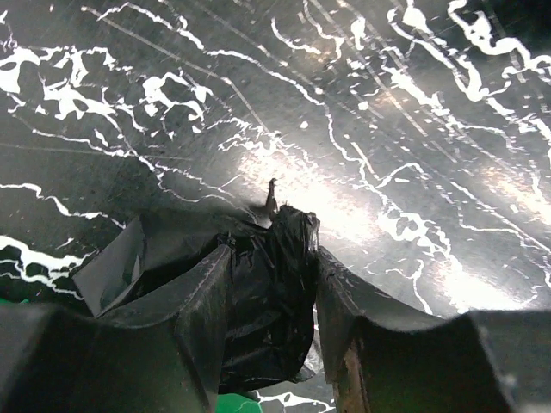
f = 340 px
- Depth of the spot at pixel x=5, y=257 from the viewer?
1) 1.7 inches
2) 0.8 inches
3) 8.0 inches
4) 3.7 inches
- 3)
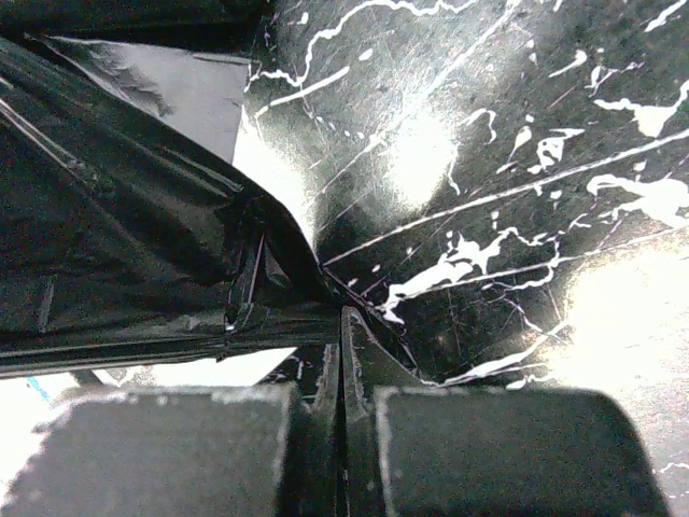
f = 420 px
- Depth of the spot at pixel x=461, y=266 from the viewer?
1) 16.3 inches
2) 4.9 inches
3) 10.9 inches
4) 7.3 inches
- 2)
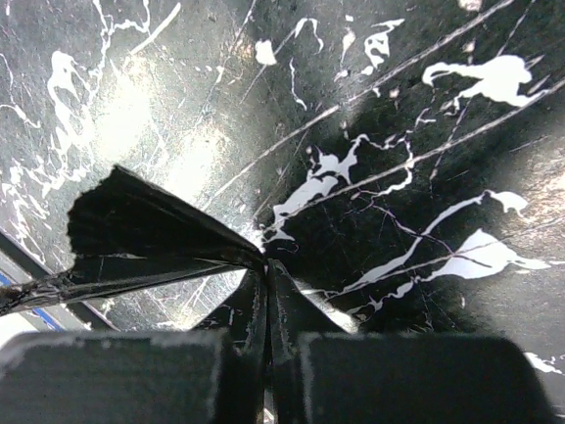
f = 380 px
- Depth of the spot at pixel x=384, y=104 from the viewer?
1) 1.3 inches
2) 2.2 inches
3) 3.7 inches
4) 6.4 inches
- 3)
